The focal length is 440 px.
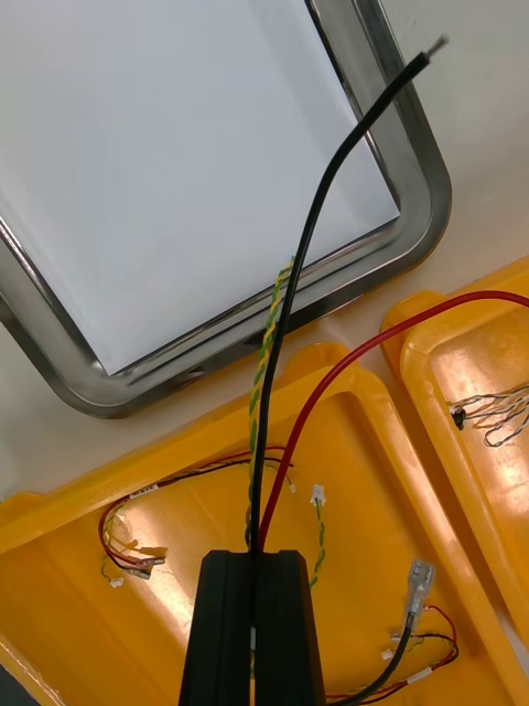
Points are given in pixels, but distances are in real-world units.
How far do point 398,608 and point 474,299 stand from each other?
0.273 metres

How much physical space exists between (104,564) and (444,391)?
288 mm

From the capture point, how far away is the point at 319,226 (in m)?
0.260

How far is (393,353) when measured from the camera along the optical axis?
279mm

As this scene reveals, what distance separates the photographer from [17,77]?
0.238m

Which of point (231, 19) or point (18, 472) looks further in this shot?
point (18, 472)

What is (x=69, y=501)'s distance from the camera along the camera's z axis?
0.815 ft

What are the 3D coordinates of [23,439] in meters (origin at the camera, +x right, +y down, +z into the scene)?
(-0.169, 0.064, 0.316)

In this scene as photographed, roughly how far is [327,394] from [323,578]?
19.7 cm

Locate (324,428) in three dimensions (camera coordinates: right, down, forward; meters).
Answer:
(0.048, 0.053, 0.302)

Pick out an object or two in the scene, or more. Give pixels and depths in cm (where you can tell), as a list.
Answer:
- twisted yellow-green cable (265, 353)
- red cable (360, 349)
- metal tray (424, 211): 23.4 cm
- black cable (312, 218)

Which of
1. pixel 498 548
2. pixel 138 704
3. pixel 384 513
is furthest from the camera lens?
pixel 138 704

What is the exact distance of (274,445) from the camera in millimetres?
307

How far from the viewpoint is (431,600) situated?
346 millimetres

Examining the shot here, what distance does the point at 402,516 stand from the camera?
323 millimetres

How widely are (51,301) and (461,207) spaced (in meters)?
0.260

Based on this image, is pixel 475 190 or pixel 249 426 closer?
pixel 249 426

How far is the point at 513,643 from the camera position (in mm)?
287
